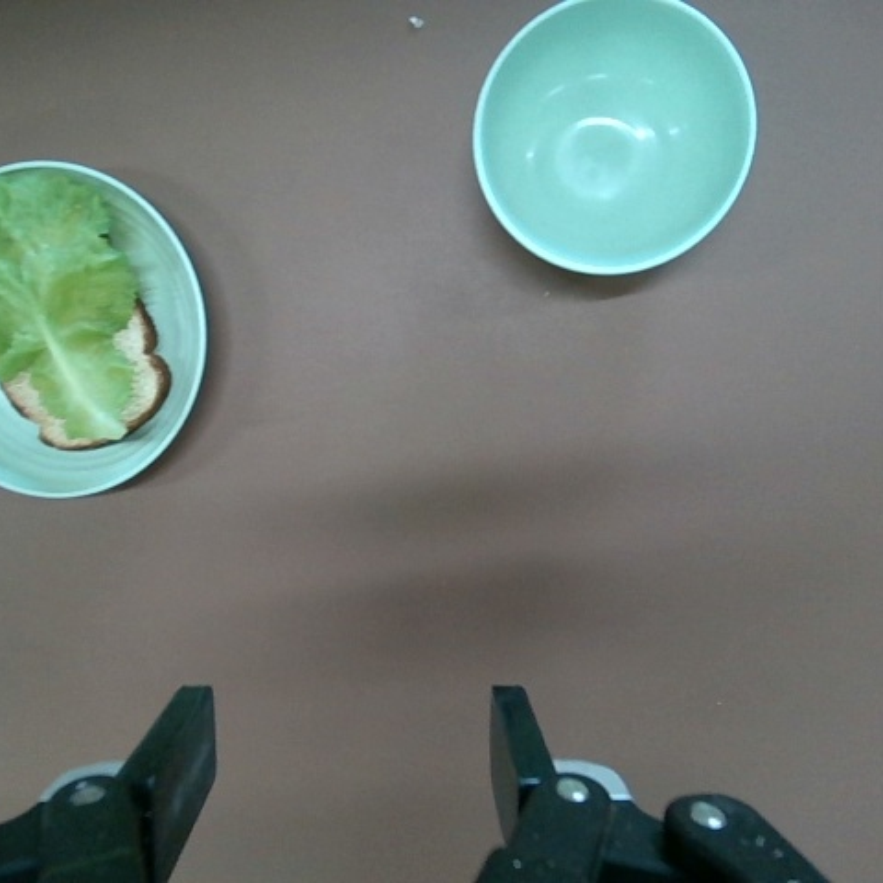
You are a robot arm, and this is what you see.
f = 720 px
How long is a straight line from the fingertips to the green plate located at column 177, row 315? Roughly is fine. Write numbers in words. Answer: Thirty-three centimetres
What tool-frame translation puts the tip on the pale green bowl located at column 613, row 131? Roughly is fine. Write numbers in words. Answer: Right: thirteen centimetres, up: twenty-one centimetres and forward: twenty-four centimetres
